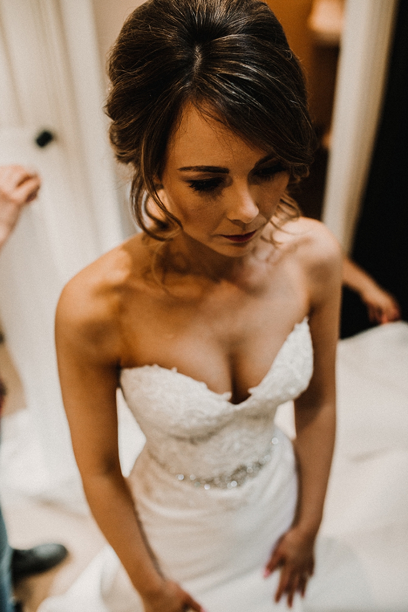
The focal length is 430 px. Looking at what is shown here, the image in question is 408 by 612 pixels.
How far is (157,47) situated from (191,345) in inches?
17.4

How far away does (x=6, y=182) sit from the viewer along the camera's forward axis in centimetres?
87

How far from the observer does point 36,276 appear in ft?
3.73

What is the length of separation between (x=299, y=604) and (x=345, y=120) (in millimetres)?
1601

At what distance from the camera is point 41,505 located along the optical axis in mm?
1649

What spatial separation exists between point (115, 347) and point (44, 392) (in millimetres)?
765

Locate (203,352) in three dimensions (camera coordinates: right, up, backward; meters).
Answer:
(0.00, -0.08, -0.74)

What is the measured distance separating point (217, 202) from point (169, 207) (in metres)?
0.10

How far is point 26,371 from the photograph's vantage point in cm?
131

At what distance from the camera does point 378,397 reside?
1.32m

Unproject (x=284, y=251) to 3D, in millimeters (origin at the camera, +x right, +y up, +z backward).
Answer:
(156, 104, -821)

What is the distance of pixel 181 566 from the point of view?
2.85 ft

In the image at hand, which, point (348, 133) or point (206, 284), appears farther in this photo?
point (348, 133)

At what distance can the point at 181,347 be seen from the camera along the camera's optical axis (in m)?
0.73

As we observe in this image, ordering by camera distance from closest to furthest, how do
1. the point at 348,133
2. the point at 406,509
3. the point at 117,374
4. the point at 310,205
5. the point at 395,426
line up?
the point at 117,374, the point at 406,509, the point at 395,426, the point at 348,133, the point at 310,205

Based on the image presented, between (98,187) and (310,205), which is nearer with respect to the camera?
(98,187)

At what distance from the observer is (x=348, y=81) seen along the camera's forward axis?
1.60m

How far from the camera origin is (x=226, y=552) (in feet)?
2.86

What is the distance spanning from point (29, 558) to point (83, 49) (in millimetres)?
1507

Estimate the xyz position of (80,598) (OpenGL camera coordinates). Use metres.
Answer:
(-0.26, -0.62, -0.91)

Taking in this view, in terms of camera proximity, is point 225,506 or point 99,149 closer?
point 225,506

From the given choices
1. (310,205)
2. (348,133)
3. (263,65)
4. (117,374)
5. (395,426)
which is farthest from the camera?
(310,205)

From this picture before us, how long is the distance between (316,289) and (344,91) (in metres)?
1.15
